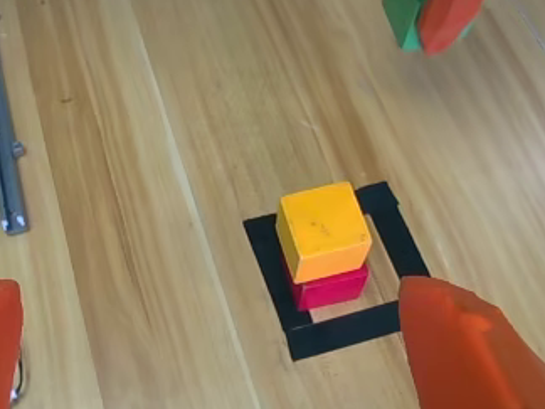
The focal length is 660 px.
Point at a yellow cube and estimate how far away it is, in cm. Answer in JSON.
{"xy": [322, 226], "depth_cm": 35.2}
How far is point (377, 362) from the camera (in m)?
0.401
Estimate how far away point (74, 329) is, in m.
0.425
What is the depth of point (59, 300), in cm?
43.3
